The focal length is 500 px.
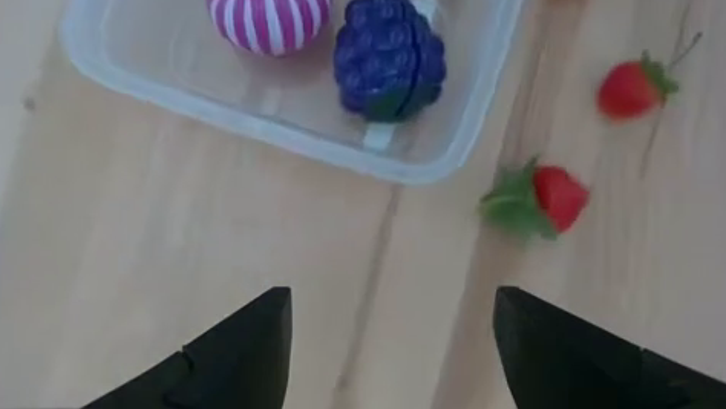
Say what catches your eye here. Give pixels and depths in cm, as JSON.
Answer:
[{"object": "red strawberry", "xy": [541, 201], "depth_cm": 22.4}]

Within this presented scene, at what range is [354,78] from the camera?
210 millimetres

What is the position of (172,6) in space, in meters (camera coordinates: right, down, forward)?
(-0.097, -0.100, 0.253)

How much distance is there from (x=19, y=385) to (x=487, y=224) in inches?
9.66

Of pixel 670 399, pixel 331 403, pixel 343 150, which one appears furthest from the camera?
pixel 331 403

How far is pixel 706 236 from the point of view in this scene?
24.9cm

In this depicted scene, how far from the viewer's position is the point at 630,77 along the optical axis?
23.8cm

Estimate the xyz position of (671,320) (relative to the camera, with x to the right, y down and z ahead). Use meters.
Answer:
(0.153, 0.058, 0.245)

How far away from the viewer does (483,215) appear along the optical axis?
247 mm

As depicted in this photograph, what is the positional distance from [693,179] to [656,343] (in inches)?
3.30

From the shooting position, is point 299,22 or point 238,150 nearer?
point 299,22

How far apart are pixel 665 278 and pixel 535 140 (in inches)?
3.70

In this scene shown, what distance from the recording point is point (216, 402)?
0.06 meters

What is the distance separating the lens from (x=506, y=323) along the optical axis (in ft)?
0.33

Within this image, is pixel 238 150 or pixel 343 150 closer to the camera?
pixel 343 150

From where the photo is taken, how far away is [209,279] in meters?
0.24

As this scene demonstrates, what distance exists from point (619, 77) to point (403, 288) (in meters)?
0.14

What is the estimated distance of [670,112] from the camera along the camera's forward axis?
0.25m
